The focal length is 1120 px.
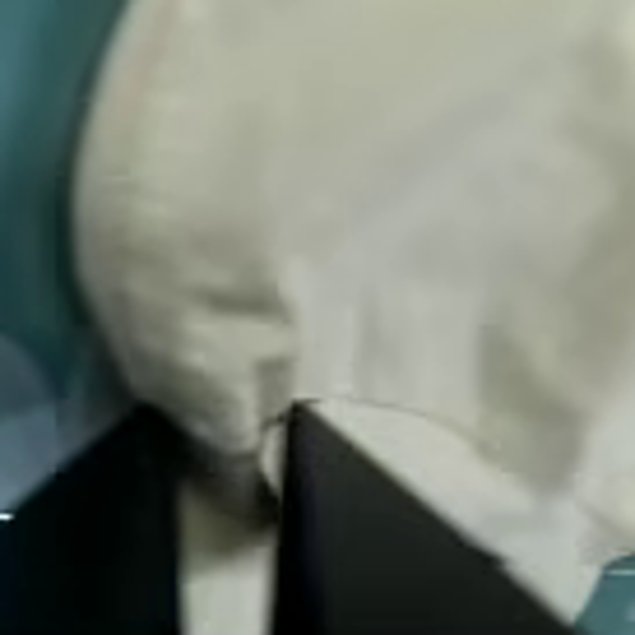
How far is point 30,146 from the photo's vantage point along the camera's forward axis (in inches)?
5.60

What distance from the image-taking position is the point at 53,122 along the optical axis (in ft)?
0.470

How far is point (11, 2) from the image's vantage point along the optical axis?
13.2 centimetres

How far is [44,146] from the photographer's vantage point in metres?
0.144

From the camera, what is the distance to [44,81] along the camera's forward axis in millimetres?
140

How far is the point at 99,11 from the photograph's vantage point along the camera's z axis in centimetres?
14.2

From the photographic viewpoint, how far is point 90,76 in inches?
5.72

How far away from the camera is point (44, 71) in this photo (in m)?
0.139
